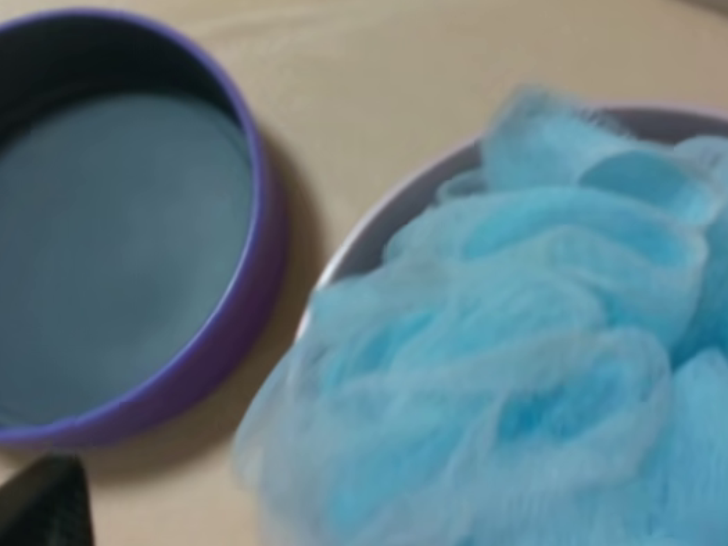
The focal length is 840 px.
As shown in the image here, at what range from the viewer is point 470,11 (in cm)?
29.9

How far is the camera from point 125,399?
23.7cm

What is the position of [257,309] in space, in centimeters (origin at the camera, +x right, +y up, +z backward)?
(-3.3, -1.1, -26.1)

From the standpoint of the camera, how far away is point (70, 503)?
0.336 ft

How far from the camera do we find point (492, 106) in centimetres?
28.6

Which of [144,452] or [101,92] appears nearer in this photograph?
[144,452]

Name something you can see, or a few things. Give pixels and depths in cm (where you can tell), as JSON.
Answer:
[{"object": "bowl", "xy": [400, 201], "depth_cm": 20.5}, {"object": "pouf", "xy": [552, 376]}]

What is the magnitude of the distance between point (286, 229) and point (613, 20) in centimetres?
13.2

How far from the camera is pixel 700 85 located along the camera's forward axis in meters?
0.28

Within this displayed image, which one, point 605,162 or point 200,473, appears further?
point 200,473

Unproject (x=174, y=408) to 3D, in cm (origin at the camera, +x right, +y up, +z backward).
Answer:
(-5.8, -4.1, -25.9)

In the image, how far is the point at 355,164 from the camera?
0.29 meters

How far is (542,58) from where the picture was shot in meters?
0.29

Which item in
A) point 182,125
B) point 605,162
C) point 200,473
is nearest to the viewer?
point 605,162

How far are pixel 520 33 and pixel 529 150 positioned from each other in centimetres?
10.5

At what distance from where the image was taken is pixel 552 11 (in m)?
0.29

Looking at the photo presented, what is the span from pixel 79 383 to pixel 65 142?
89 millimetres

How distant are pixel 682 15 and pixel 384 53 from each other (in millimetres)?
102
